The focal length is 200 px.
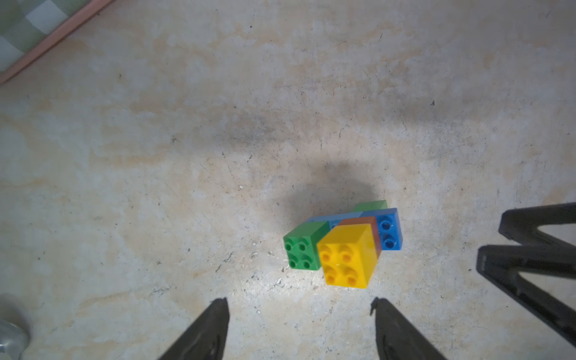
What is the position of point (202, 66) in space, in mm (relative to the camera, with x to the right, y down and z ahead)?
(-99, -124, 213)

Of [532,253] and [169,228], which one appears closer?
[532,253]

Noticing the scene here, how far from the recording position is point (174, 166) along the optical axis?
21.8 cm

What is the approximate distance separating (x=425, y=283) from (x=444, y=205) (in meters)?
0.10

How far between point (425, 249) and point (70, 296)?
41.6 centimetres

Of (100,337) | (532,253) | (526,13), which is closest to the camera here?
(532,253)

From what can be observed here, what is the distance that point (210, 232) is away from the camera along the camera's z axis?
0.23 m

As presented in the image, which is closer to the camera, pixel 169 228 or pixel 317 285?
pixel 169 228

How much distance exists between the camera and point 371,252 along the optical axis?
151 millimetres

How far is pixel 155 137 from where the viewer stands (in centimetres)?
21.3

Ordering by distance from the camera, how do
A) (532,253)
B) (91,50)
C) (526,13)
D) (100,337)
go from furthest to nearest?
1. (526,13)
2. (100,337)
3. (91,50)
4. (532,253)

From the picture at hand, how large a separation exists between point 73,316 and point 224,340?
25.5cm

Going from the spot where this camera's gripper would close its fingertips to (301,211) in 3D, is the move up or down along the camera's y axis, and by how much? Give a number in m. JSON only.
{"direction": "up", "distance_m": 0.027}

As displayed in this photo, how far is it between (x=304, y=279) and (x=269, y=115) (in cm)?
18.6

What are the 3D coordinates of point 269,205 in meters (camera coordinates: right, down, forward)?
(-0.030, 0.017, 0.233)

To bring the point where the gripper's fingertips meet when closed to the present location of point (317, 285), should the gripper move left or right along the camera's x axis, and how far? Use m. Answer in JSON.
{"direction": "right", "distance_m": 0.027}

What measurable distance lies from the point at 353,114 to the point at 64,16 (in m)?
0.28

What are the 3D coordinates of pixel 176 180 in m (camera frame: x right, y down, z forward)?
(-0.129, -0.010, 0.219)

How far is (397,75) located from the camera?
0.24m

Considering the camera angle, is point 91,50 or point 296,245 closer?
point 296,245

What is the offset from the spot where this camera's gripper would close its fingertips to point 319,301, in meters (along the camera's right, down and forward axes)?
(0.029, 0.079, 0.154)

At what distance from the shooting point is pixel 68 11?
0.582 ft

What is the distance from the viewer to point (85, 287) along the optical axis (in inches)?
8.54

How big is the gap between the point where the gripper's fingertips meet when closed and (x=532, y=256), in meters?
0.13

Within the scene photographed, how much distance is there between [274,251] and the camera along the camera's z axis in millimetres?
238

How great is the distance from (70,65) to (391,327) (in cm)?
33.0

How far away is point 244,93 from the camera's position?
221 mm
